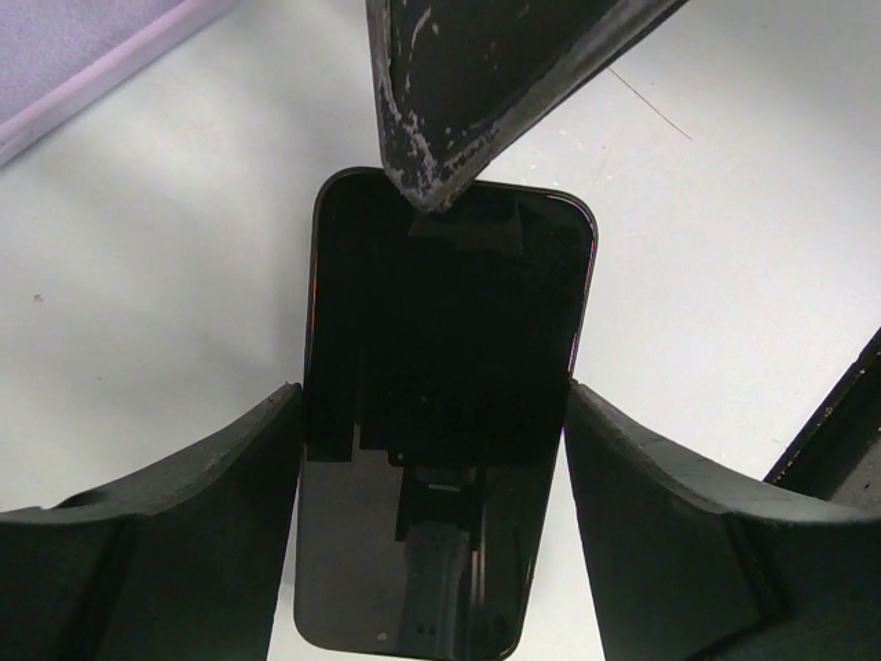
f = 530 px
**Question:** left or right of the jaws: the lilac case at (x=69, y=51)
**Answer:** left

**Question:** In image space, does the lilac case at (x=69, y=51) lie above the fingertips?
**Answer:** yep

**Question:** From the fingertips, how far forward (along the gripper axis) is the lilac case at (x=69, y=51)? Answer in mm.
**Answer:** 78

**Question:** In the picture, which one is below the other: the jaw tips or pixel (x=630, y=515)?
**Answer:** pixel (x=630, y=515)

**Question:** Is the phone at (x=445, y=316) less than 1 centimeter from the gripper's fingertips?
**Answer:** nope

